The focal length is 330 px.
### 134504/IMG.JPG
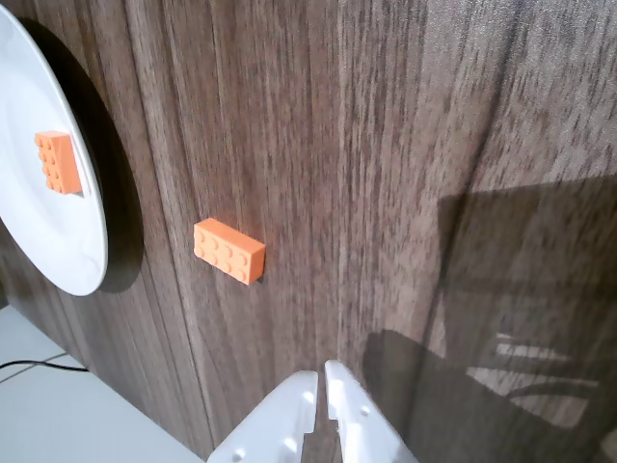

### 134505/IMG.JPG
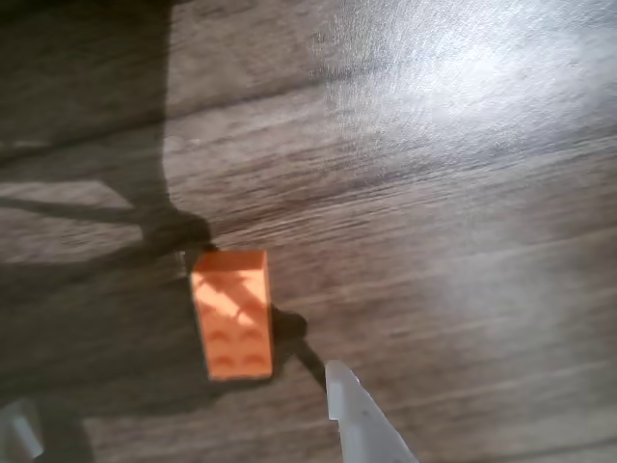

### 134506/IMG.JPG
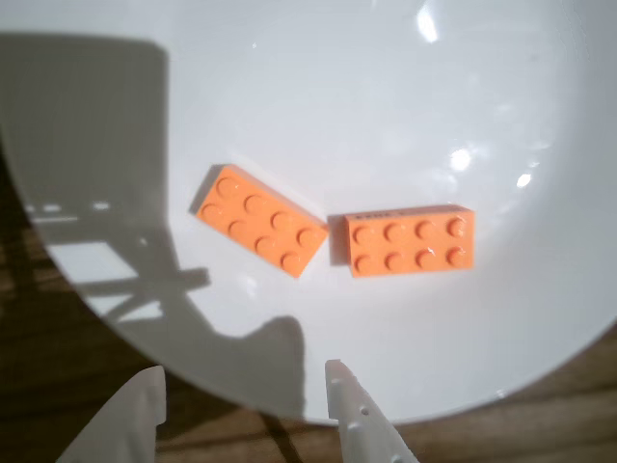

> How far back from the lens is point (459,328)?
10.7 centimetres
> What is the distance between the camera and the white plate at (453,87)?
10.7 centimetres
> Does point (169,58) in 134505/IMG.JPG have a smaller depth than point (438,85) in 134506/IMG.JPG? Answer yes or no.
yes
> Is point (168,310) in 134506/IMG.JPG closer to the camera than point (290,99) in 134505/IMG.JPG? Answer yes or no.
no
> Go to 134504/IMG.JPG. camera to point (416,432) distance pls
14.2 centimetres
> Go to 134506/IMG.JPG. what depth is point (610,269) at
9.8 centimetres
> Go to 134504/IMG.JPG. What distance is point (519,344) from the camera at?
10.5 centimetres
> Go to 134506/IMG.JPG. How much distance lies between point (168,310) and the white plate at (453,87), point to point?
11.4 centimetres
